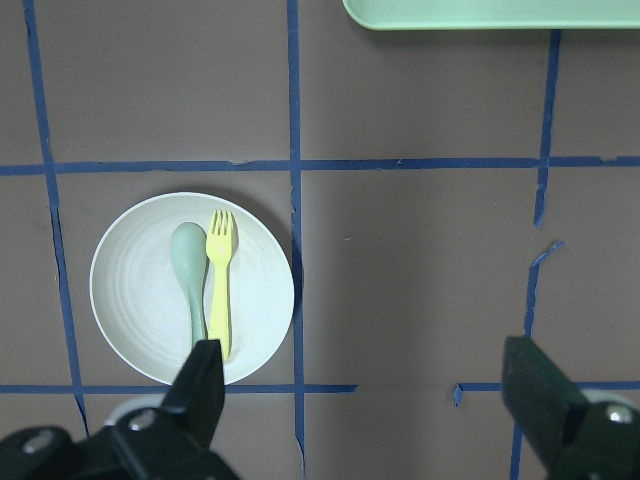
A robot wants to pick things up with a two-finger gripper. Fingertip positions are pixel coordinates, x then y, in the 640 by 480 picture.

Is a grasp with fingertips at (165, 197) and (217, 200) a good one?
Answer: No

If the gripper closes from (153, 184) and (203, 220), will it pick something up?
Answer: No

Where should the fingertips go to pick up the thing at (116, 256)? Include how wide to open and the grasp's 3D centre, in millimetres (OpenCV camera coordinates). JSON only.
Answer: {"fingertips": [[207, 283], [239, 277]], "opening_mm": 33, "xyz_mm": [-105, 42, 469]}

